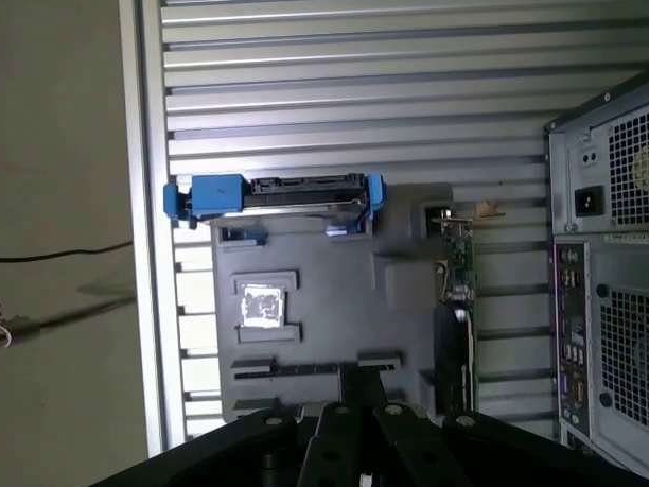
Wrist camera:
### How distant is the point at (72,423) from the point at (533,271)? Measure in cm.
131.7

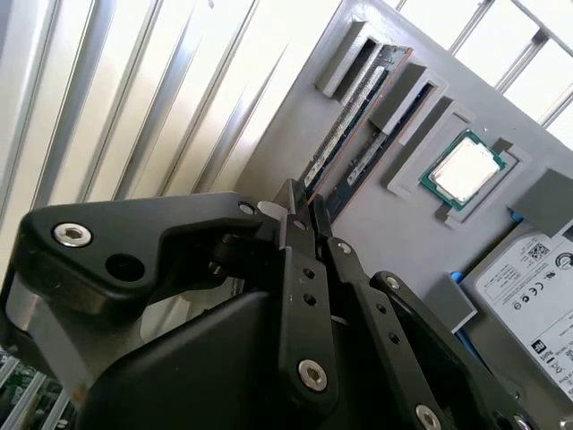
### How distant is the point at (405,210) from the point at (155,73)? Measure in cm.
16.5

